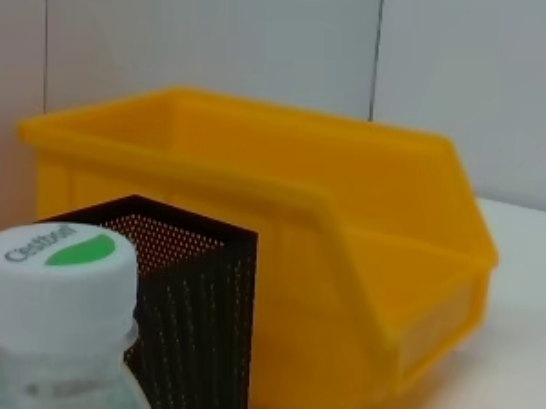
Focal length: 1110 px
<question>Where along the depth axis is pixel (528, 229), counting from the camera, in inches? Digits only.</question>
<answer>33.6</answer>
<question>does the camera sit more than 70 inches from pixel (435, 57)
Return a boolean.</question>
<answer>False</answer>
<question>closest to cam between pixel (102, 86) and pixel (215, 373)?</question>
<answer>pixel (215, 373)</answer>
